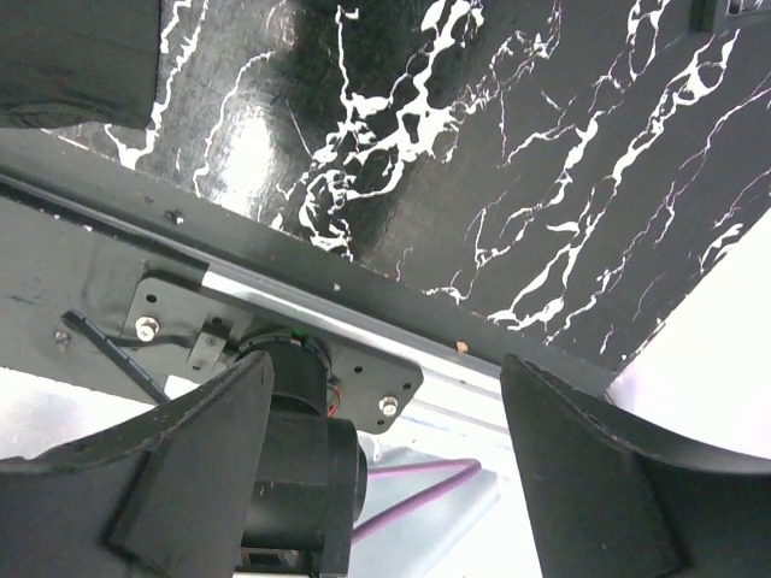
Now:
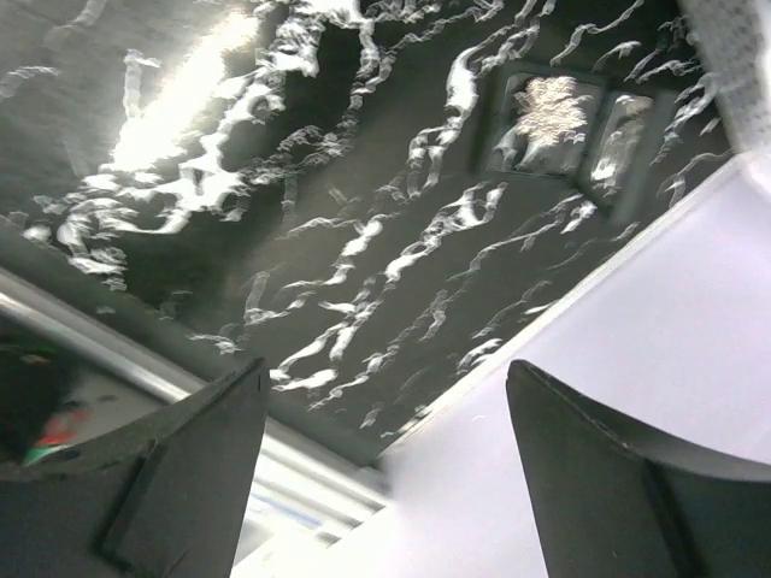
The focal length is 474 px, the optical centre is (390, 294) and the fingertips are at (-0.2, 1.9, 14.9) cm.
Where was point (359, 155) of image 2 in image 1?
[573, 49]
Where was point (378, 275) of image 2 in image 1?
[604, 180]
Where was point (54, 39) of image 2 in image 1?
[272, 21]
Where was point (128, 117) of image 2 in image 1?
[345, 78]
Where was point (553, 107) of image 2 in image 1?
out of view
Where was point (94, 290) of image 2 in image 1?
[331, 267]
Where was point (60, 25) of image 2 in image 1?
[274, 6]
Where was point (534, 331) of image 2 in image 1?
out of view
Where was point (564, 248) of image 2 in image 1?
out of view
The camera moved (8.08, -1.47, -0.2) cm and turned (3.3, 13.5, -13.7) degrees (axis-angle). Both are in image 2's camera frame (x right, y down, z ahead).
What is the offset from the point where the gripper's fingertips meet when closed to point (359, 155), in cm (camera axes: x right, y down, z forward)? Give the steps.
Same point in image 1: (573, 49)
Lens distortion: small
Corrected for the turn = (573, 49) rotated by (-3.3, -13.5, 13.7) degrees = (495, 131)
Shift in x = 495 - 359 = 136 px
Pixels from centre = 495 - 390 = 105 px
Depth = (focal length × move right - pixels from centre × move ahead) / shift = (474 × 8.08 - 105 × (-0.2)) / 136 = (3829.92 - (-21)) / 136 = 3850.92 / 136 = 28.3 cm
Right of the camera = (x - centre x) × depth / focal length = (359 - 390) × 28.3 / 474 = -1.9 cm
Down from the camera = (y - centre y) × depth / focal length = (155 - 294) × 28.3 / 474 = -8.3 cm
From the fingertips = (right, down, depth) - fingertips = (-1.9, -8.3, 28.3) - (-0.2, 1.9, 14.9) = (-1.7, -10.2, 13.4) cm
Would the fingertips close on that exact spot? no
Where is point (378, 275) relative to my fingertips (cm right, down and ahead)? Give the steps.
Same point in image 1: (604, 180)
Lens distortion: small
Corrected for the turn = (604, 180) rotated by (-3.3, -13.5, 13.7) degrees = (496, 252)
Shift in x = 496 - 378 = 118 px
Pixels from centre = 496 - 390 = 106 px
Depth = (focal length × move right - pixels from centre × move ahead) / shift = (474 × 8.08 - 106 × (-0.2)) / 118 = (3829.92 - (-21.2)) / 118 = 3851.12 / 118 = 32.6 cm
Right of the camera = (x - centre x) × depth / focal length = (378 - 390) × 32.6 / 474 = -0.8 cm
Down from the camera = (y - centre y) × depth / focal length = (275 - 294) × 32.6 / 474 = -1.3 cm
From the fingertips = (right, down, depth) - fingertips = (-0.8, -1.3, 32.6) - (-0.2, 1.9, 14.9) = (-0.6, -3.2, 17.7) cm
Would the fingertips close on that exact spot? no
